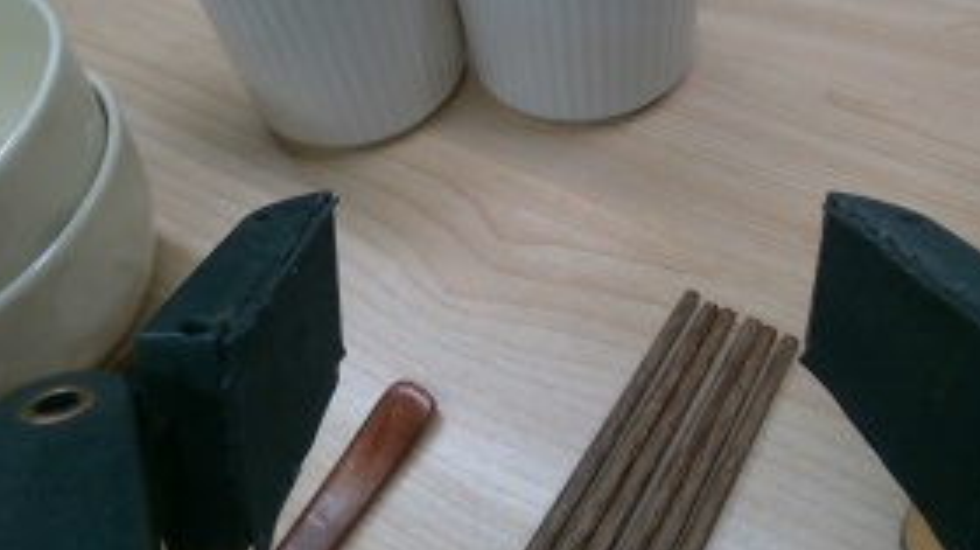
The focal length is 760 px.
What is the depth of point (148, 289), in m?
0.251
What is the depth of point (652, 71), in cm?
25.9
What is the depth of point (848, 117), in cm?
26.3
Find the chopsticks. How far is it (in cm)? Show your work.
Position in the image: (663, 474)
Edges: (592, 444), (714, 519)
Span in the image = sqrt((714 - 592)^2 + (519 - 444)^2) = 143 px
Real span ≈ 3.4 cm
Distance = focal length * real span / span in the image = 760 * 3.4 / 143 = 18.1 cm
